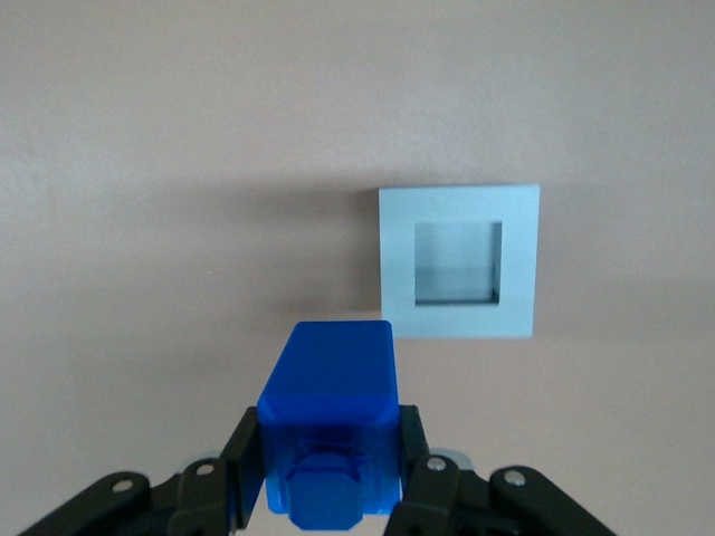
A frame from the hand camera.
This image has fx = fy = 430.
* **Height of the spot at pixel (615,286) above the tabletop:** 0.000 metres
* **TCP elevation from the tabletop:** 0.190 metres
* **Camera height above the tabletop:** 0.331 metres
